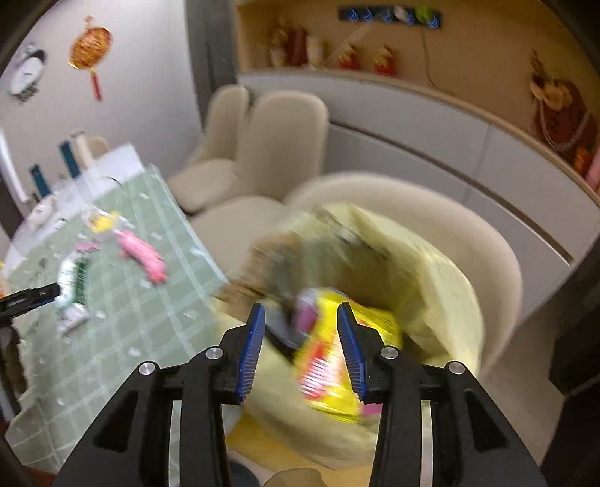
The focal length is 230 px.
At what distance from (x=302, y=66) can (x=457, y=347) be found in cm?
127.6

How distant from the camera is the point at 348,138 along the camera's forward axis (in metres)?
0.764

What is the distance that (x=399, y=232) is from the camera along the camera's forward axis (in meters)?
0.234

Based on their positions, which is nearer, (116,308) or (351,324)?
(351,324)

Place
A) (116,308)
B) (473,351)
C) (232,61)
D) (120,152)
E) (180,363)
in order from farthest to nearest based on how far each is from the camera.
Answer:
1. (232,61)
2. (120,152)
3. (116,308)
4. (180,363)
5. (473,351)

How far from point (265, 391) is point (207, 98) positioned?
195.3 cm

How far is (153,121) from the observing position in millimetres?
1449

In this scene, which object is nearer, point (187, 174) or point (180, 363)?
point (180, 363)

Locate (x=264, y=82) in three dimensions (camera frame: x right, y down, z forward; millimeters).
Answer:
(-177, -826, 901)

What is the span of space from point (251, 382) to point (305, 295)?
16.6 cm

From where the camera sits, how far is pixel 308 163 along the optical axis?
72.1 cm

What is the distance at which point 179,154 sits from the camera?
181.1 centimetres

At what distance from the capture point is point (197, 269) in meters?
0.312

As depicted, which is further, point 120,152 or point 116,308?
point 120,152

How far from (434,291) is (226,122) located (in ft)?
4.225

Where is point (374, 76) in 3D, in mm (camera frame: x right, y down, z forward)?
(245, -576, 573)

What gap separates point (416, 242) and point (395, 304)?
8.6cm

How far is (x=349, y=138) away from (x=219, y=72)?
3.711ft

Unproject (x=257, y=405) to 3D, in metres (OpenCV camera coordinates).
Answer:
(-0.029, 0.103, 0.128)

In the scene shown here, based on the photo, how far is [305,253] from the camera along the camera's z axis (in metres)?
0.244

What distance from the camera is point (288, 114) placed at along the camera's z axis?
27.96 inches

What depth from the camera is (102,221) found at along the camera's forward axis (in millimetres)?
357

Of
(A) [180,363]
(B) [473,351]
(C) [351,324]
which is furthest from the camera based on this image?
(A) [180,363]
